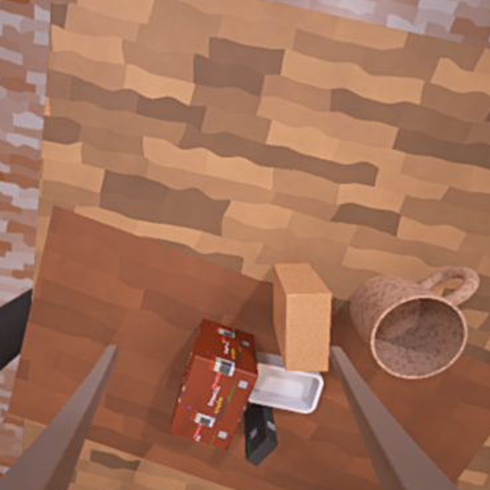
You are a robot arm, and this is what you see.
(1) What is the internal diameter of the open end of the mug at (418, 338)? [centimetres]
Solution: 7 cm
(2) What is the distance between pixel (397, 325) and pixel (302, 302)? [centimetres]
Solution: 14 cm
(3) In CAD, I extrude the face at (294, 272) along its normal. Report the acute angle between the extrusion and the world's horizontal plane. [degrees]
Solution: 0°
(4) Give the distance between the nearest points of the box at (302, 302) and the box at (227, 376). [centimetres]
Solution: 2 cm
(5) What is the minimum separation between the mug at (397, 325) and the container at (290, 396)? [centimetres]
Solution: 5 cm
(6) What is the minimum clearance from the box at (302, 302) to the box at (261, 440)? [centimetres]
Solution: 8 cm
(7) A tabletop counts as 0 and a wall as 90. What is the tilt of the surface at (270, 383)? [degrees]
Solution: 1°
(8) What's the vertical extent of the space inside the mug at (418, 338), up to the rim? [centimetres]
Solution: 6 cm
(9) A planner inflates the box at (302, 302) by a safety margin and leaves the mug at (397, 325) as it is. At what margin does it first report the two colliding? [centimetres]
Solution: 4 cm
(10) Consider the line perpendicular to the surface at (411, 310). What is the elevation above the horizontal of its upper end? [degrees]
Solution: 89°
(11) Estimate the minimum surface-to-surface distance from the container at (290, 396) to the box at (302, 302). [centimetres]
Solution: 3 cm
